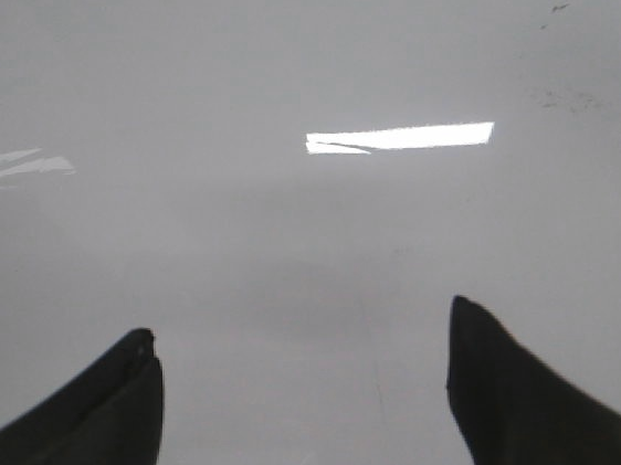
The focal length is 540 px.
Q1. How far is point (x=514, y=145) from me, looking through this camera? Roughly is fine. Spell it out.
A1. three hundred fifty-two millimetres

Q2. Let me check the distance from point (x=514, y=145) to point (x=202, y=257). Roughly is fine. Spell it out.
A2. two hundred eighteen millimetres

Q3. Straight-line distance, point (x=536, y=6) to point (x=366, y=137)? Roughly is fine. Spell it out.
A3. one hundred thirty-five millimetres

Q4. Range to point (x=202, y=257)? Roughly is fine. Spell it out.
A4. three hundred seventy-two millimetres

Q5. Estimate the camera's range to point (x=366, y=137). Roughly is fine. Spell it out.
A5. three hundred fifty-nine millimetres

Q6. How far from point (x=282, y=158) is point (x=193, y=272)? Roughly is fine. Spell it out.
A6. ninety-nine millimetres

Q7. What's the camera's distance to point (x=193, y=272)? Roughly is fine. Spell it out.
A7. three hundred seventy-four millimetres

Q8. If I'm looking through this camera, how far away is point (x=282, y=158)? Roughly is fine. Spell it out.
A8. three hundred sixty-four millimetres

